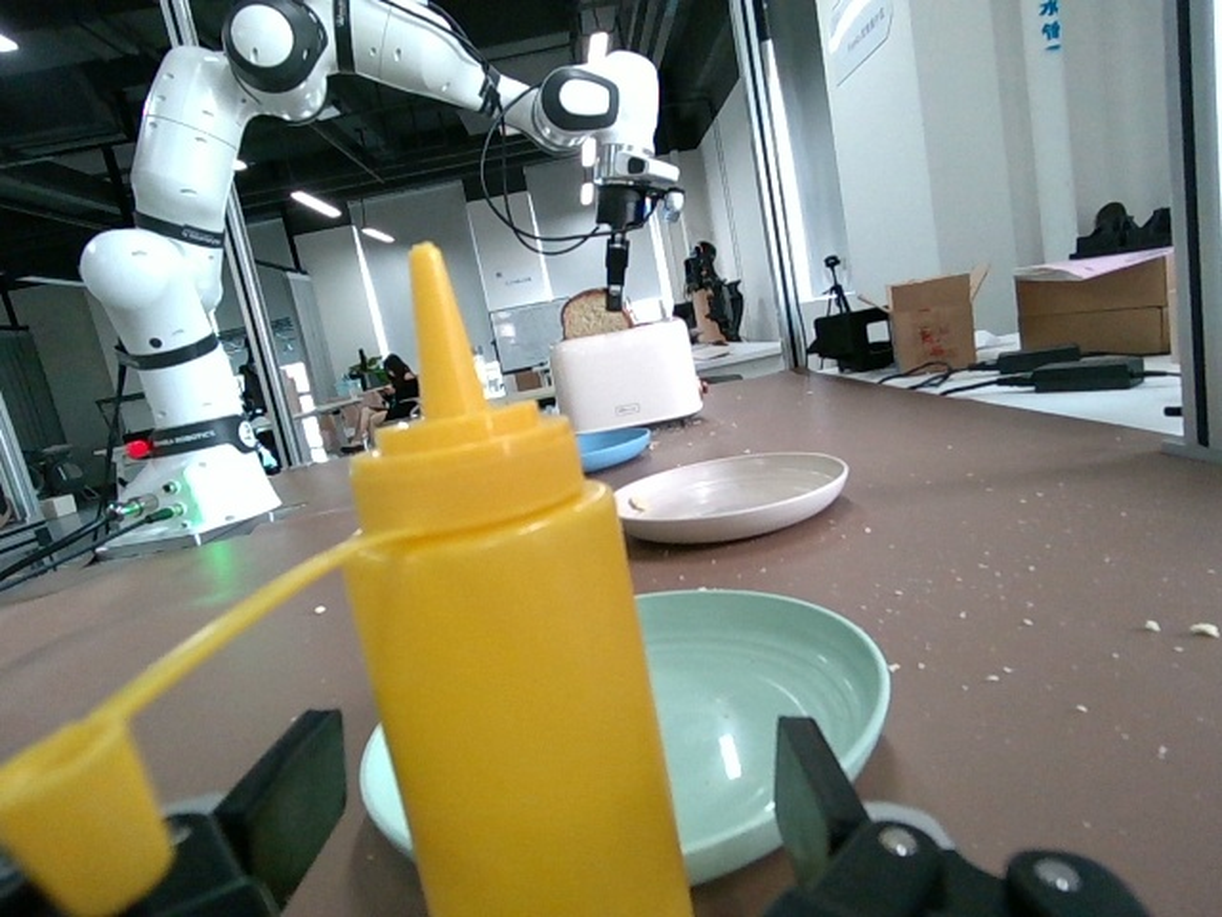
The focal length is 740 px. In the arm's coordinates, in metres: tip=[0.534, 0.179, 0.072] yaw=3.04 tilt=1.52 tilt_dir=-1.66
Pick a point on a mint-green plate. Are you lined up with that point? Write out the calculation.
Mint-green plate: pixel (739, 660)
Spot straight below the gripper: below the image
Error right in the image ≈ 0.055 m
Error up in the image ≈ 0.160 m
Image right, in the arm's axes = (cos(yaw), sin(yaw)) = (cos(3.04), sin(3.04)) = (-0.995, 0.101)
Image up, in the arm's axes = (-sin(yaw), cos(yaw)) = (-0.101, -0.995)
Move = error right × image right + error up × image up = 0.055 × (-0.995, 0.101) + 0.160 × (-0.101, -0.995) = (-0.071, -0.154) m
Target = tip + move = (0.534, 0.179) + (-0.071, -0.154) = (0.463, 0.025) m
Distance to move = √((-0.071)² + (-0.154)²) = 0.170 m
Lined up (within 0.02 m)? 0.170 ≥ 0.02, so no
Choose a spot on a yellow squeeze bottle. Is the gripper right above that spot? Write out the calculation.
Yellow squeeze bottle: pixel (499, 625)
Spot straight below the gripper: below the image
Error right in the image ≈ 0.002 m
Error up in the image ≈ -0.048 m, after correcting for the viewing angle (in raw pixels, the point is above the landing spot)
Image right, in the arm's axes = (cos(yaw), sin(yaw)) = (cos(3.04), sin(3.04)) = (-0.995, 0.101)
Image up, in the arm's axes = (-sin(yaw), cos(yaw)) = (-0.101, -0.995)
Move = error right × image right + error up × image up = 0.002 × (-0.995, 0.101) + (-0.048) × (-0.101, -0.995) = (0.003, 0.048) m
Target = tip + move = (0.534, 0.179) + (0.003, 0.048) = (0.537, 0.227) m
Distance to move = √(0.003² + 0.048²) = 0.048 m
Lined up (within 0.02 m)? 0.048 ≥ 0.02, so no
